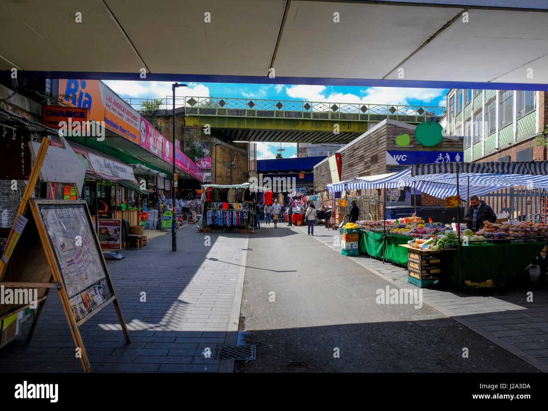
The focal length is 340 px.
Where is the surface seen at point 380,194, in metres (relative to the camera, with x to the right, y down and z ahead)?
(5.50, -0.59, 17.43)

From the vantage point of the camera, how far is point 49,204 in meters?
3.37

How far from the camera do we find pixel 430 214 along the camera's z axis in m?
16.7

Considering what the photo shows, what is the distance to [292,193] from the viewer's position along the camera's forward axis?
33.1 meters

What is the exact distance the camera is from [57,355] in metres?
3.86

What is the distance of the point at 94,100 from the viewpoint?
37.4 ft

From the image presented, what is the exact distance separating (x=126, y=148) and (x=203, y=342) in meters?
14.1

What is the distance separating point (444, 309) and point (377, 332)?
5.43 ft

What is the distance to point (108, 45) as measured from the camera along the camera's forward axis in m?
4.95

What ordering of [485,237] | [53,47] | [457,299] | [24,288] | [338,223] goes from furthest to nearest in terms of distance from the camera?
[338,223] → [485,237] → [457,299] → [53,47] → [24,288]

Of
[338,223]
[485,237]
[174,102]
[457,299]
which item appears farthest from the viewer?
[338,223]

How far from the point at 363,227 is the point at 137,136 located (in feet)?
35.0

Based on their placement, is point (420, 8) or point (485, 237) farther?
point (485, 237)

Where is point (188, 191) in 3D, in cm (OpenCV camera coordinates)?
(-944, -153, 3699)

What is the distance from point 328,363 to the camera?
3.77 meters

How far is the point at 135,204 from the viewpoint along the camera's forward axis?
58.5 ft

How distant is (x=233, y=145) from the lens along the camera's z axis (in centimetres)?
4285

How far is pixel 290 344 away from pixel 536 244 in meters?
5.99

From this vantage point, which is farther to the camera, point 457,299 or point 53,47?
point 457,299

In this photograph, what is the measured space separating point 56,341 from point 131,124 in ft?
39.6

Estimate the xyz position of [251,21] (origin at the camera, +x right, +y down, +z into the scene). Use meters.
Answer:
(-0.29, -2.42, 4.44)

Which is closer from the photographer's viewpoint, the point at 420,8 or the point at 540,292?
the point at 420,8

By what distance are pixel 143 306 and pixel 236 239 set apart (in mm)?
10587
